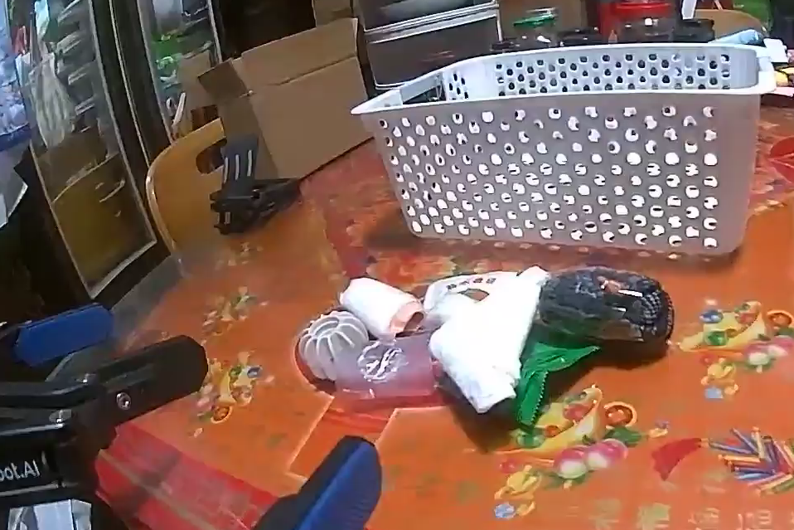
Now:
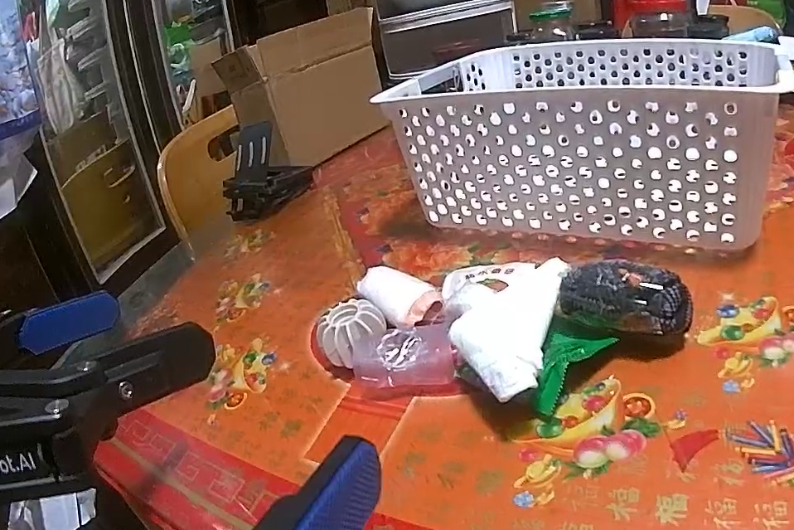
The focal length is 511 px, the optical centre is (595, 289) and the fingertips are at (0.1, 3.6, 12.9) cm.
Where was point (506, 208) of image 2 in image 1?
[488, 217]
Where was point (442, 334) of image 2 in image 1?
[422, 345]
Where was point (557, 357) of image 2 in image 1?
[536, 366]
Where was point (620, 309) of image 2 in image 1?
[600, 317]
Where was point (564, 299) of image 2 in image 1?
[543, 308]
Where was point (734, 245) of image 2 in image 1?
[718, 249]
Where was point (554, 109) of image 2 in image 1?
[535, 117]
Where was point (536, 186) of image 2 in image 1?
[517, 194]
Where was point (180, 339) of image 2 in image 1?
[172, 352]
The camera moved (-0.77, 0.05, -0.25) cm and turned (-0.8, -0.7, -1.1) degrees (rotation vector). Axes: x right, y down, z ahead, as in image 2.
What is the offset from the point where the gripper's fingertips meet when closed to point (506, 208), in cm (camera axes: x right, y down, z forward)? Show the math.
Same point in image 1: (488, 217)
Lens distortion: too large to triangulate
Estimated depth ≈ 37.2 cm
Right of the camera ≈ -6.6 cm
Down from the camera ≈ -6.0 cm
From the fingertips = (right, down, depth) - fingertips = (-6.6, -6.0, 37.2) - (0.1, 3.6, 12.9) = (-6.7, -9.6, 24.3) cm
Between the fingers? no
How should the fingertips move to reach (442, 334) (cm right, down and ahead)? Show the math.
Same point in image 1: (422, 345)
Lens distortion: too large to triangulate
Estimated depth ≈ 27.2 cm
Right of the camera ≈ -8.4 cm
Down from the camera ≈ 2.5 cm
From the fingertips = (right, down, depth) - fingertips = (-8.4, 2.5, 27.2) - (0.1, 3.6, 12.9) = (-8.5, -1.1, 14.3) cm
Between the fingers? no
